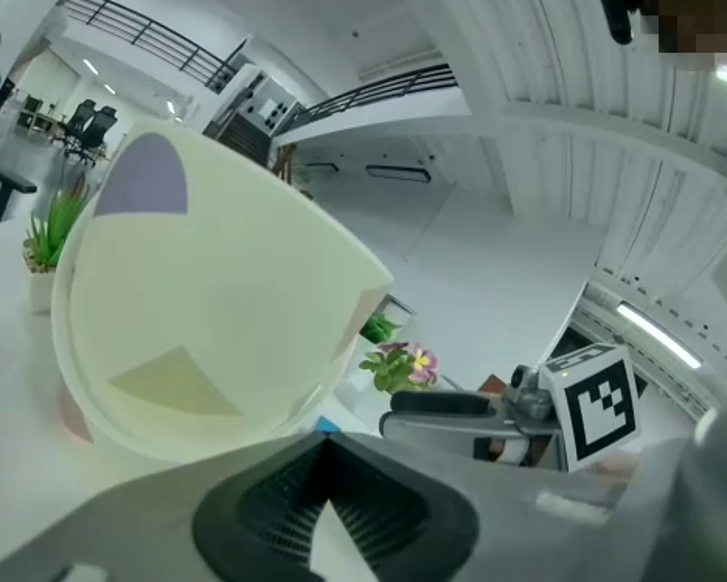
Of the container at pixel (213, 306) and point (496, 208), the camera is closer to the container at pixel (213, 306).
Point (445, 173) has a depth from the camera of 303 cm.
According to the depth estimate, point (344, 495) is 6 cm from the camera.
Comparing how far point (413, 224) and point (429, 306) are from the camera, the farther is point (413, 224).
